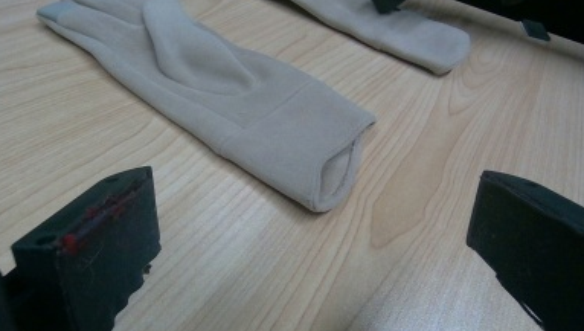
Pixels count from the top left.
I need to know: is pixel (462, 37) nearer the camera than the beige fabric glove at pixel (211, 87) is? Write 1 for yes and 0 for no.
0
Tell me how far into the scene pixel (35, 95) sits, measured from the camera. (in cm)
~17.5 cm
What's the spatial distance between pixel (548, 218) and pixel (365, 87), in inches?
~7.0 in
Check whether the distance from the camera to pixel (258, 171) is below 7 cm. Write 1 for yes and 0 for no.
0
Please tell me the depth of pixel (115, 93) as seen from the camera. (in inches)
~7.4 in
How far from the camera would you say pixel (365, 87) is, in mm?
~233 mm
